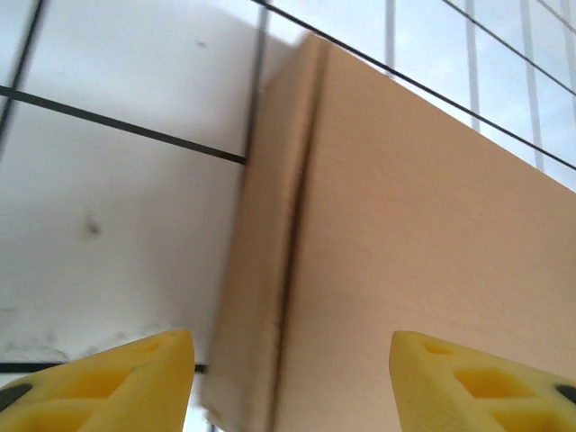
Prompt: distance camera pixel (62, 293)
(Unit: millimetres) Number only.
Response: 135

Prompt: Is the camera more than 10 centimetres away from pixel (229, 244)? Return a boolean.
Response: true

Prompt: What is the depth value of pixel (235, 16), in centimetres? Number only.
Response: 19.6

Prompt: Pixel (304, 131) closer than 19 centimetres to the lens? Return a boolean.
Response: true

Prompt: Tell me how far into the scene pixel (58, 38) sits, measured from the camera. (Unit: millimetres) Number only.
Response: 149

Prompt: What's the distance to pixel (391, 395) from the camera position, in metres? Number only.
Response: 0.138

